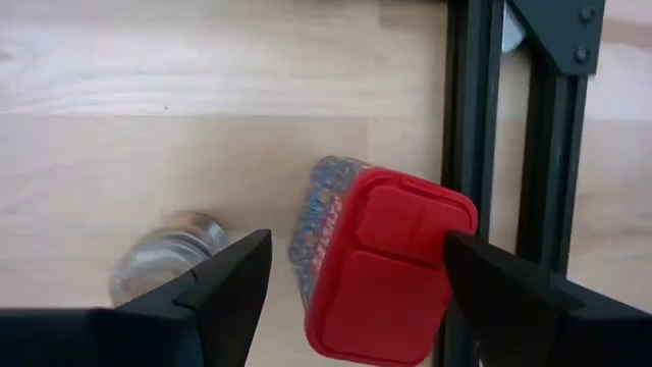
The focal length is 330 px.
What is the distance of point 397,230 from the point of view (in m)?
0.106

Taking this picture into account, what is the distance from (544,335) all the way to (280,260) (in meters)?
0.138

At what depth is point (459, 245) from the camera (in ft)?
0.311

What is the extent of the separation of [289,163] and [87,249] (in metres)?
0.111

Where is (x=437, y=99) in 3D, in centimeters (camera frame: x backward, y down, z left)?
(-18.6, -4.8, -6.2)

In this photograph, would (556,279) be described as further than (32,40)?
No

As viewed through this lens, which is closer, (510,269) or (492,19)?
(510,269)

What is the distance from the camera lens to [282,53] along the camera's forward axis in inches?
6.62

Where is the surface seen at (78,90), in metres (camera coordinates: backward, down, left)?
(-0.155, -0.045, 0.118)

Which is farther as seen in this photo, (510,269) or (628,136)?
(628,136)

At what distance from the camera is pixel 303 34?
0.169m

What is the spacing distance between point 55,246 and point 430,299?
178 mm

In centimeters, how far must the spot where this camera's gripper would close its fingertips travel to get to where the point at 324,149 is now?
8.0

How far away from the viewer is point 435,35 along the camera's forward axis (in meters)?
0.180

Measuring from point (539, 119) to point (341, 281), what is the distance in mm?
160

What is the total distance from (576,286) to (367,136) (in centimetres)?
12.7

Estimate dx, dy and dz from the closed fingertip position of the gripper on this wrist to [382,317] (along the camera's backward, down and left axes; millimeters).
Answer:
(-1, 26, -8)

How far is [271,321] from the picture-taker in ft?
0.613

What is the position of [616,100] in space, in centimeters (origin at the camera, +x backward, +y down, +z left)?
(-20.4, -5.3, -18.1)

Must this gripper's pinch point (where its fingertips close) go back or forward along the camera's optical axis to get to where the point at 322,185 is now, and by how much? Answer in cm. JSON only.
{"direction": "forward", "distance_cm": 5.1}

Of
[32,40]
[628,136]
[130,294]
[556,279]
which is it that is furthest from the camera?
[628,136]

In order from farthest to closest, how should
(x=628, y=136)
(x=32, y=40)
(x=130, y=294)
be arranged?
(x=628, y=136) > (x=32, y=40) > (x=130, y=294)

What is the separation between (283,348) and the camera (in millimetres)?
190

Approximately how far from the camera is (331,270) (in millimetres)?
106

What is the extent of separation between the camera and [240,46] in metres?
0.165

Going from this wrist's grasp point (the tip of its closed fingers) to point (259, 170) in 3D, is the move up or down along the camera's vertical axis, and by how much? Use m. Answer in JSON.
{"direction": "up", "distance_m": 0.026}

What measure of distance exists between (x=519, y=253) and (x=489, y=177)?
6.2cm
